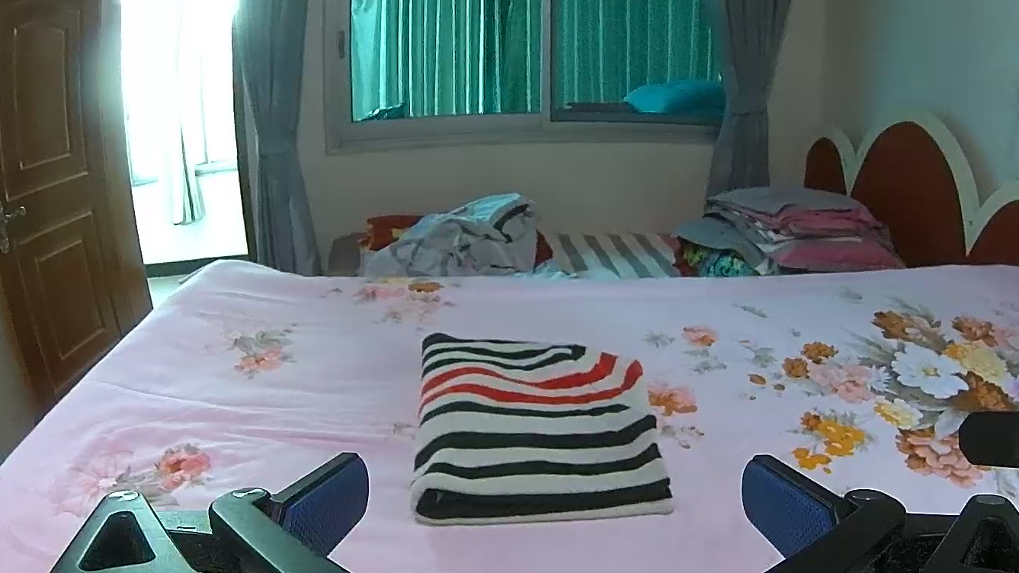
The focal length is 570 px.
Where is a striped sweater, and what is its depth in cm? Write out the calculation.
Position in the image: (526, 429)
Edges: (419, 428), (657, 428)
Span in the image = 657 - 419 = 238 px
True span ≈ 20.9 cm
Depth = focal length × true span / span in the image = 570 × 20.9 / 238 = 50.1 cm
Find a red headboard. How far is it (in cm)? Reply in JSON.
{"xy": [911, 174], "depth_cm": 159.3}
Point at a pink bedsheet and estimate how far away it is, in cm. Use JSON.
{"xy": [259, 374], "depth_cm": 61.6}
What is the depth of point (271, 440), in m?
0.506
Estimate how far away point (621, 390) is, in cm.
57.3
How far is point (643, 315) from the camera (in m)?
0.838
